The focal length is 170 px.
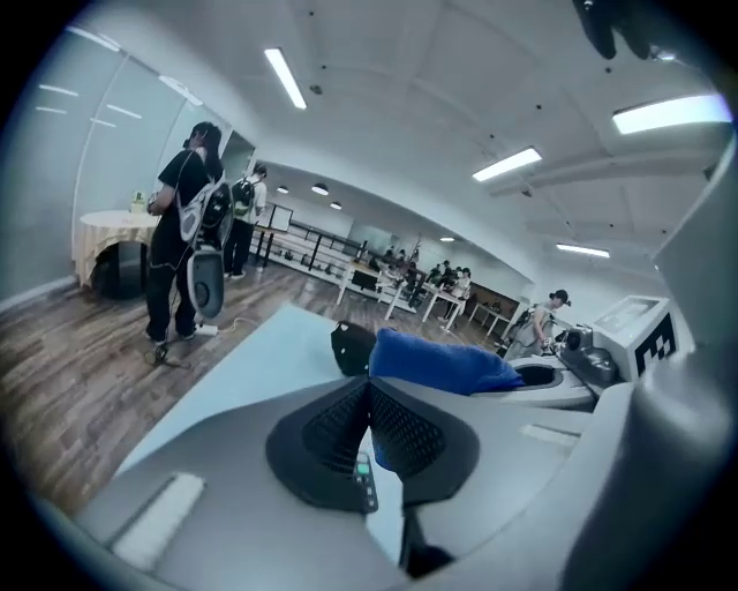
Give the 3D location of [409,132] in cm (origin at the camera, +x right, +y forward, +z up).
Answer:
(81.5, 267.5, 313.4)

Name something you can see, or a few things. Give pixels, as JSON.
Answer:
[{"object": "calculator", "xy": [363, 484]}, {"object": "round table", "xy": [110, 232]}]

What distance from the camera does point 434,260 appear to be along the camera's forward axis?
5.17 meters

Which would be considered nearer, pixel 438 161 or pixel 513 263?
pixel 438 161

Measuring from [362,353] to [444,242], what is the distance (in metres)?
5.36

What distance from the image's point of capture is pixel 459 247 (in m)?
4.92

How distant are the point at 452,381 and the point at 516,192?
4444mm

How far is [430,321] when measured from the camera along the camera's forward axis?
13.040ft

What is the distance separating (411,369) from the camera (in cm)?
14.4

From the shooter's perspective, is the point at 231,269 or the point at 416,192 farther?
the point at 416,192

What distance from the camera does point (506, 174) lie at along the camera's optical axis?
2.47m

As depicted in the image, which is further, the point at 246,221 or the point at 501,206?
the point at 501,206

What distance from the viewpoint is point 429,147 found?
9.417 ft

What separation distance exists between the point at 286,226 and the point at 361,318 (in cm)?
221.4

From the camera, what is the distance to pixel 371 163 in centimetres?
314.0

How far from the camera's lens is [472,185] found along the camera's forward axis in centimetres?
324.8

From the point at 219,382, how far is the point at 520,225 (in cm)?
569.9

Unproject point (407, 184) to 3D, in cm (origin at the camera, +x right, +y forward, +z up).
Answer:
(82.6, 330.3, 226.6)
